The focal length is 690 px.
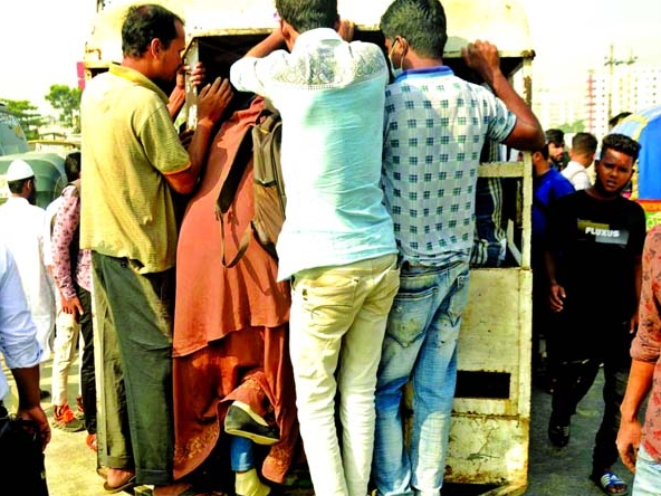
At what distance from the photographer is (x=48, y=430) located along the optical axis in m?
2.50

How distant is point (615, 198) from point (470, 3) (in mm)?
1771

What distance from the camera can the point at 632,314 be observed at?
4.09 m

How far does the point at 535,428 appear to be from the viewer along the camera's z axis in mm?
4920

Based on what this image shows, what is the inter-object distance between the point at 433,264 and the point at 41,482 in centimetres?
158

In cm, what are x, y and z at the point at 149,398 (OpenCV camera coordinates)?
(-76, 63, 283)

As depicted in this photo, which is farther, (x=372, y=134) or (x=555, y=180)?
(x=555, y=180)

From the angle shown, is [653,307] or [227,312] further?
[227,312]

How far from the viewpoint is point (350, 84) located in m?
2.34

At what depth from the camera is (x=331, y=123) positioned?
2345 mm

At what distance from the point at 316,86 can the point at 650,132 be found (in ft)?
35.9

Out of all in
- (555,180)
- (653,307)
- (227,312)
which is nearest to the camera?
(653,307)

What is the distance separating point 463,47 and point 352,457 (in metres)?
1.72

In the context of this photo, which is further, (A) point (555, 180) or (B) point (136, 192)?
(A) point (555, 180)

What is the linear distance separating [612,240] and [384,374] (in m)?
2.02

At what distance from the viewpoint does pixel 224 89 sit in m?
2.85

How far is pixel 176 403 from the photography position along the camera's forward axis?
111 inches

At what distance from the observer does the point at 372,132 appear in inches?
95.8

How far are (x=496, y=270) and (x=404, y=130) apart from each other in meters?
0.78

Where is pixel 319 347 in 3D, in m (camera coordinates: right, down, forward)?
(-0.04, 0.36, 2.50)

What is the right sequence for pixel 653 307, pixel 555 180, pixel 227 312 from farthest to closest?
pixel 555 180 → pixel 227 312 → pixel 653 307

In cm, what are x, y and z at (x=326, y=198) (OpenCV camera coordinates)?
(-1, -17, 239)

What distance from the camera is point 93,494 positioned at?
12.6ft
